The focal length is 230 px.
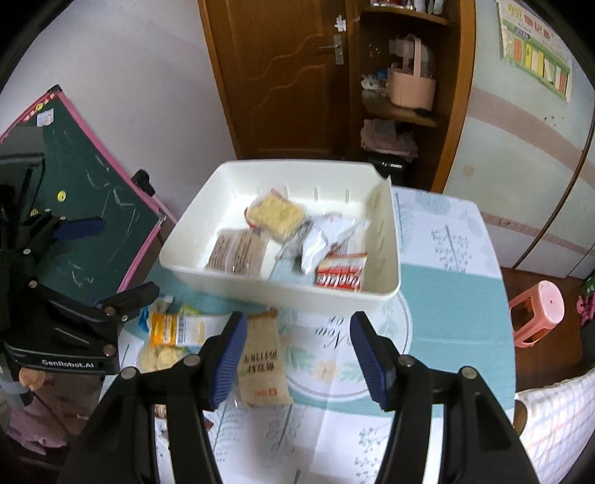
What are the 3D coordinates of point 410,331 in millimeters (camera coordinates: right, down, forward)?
(153, 103, 271)

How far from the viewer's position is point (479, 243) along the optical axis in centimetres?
34.0

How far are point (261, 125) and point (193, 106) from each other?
1.697ft

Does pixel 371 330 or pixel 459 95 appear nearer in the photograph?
pixel 371 330

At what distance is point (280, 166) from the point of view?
1.286 ft

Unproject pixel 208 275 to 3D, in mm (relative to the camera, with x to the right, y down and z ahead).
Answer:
(-110, 24, 263)

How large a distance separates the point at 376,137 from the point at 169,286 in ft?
3.581

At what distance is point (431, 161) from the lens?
740 mm

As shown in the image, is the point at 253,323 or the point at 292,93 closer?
the point at 253,323

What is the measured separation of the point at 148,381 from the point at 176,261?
0.285m

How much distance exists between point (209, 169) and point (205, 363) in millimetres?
1520

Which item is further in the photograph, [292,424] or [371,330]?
[292,424]

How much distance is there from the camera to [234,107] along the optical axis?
4.228ft

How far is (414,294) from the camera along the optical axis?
303 mm

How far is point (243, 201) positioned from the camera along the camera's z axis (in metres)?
0.461

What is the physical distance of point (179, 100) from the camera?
894 mm

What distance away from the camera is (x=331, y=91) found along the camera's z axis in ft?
3.568
